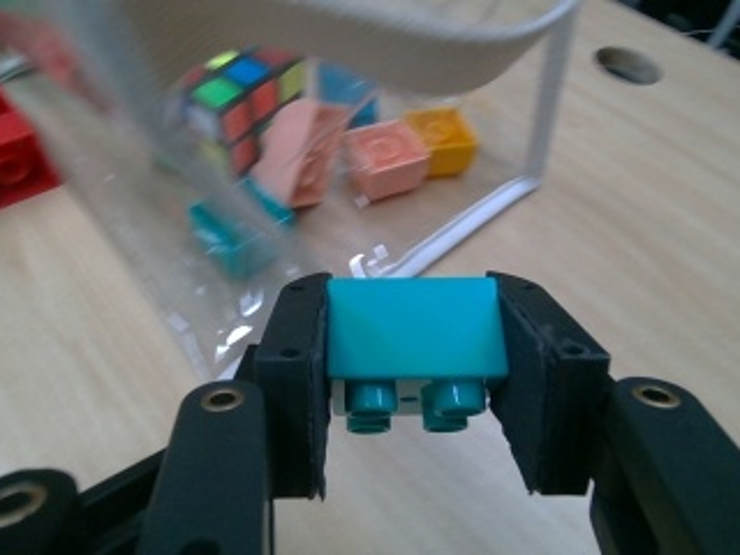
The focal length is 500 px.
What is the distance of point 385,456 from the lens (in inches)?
7.21

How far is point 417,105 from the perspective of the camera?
309 millimetres

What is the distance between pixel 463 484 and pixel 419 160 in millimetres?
146

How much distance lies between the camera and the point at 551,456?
7.4cm

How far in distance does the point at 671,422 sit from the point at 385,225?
194mm

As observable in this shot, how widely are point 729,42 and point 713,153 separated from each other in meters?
1.981

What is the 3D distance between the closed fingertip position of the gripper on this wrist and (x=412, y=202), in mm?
155

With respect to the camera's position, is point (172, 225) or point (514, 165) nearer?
point (172, 225)

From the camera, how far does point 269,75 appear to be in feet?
0.699

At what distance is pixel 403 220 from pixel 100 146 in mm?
161

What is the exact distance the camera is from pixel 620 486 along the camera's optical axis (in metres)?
0.065

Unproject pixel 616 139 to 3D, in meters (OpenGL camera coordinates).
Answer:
(0.154, 0.086, -0.316)

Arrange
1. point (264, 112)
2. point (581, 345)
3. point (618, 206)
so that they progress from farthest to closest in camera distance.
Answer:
point (618, 206) > point (264, 112) > point (581, 345)

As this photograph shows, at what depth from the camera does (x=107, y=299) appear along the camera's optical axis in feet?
0.678

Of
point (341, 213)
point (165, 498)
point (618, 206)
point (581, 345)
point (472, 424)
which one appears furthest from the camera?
point (618, 206)

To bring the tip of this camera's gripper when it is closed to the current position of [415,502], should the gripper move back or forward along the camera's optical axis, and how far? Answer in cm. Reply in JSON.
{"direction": "forward", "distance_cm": 6.2}

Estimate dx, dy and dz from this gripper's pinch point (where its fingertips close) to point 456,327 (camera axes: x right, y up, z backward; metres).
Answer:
(0.008, -0.002, 0.024)

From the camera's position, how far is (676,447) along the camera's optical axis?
57 mm

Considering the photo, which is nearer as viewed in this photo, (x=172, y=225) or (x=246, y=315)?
(x=246, y=315)

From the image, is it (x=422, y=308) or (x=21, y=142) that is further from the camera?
(x=21, y=142)

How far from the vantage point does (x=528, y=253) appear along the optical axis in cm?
25.0

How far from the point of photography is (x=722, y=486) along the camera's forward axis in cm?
5.2

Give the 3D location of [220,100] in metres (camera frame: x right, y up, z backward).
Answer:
(-0.059, 0.071, -0.200)

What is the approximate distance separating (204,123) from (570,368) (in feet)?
0.595

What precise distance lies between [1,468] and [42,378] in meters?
0.033

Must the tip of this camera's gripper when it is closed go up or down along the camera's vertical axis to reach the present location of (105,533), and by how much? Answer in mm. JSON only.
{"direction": "down", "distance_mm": 24}

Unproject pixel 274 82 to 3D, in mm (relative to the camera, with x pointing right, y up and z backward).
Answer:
(-41, 84, -216)
